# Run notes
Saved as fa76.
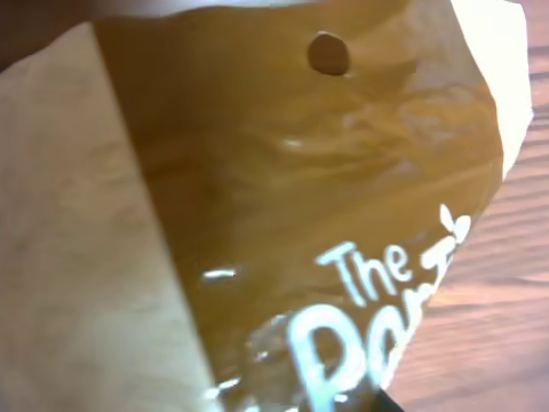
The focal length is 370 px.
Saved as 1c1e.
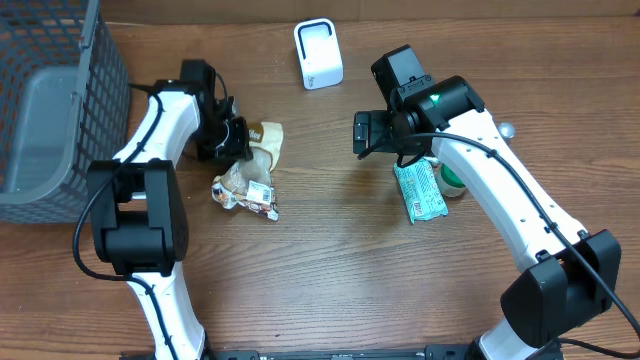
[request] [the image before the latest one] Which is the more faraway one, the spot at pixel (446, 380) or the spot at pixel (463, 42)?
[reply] spot at pixel (446, 380)
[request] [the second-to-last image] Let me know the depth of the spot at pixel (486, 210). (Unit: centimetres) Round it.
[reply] 14
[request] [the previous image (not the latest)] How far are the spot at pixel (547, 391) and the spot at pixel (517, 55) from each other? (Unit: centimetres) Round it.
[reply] 24
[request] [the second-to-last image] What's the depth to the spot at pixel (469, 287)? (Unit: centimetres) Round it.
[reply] 16
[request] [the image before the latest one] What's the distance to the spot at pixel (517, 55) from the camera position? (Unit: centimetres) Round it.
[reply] 12
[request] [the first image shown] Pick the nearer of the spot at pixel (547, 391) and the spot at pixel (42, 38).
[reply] spot at pixel (42, 38)
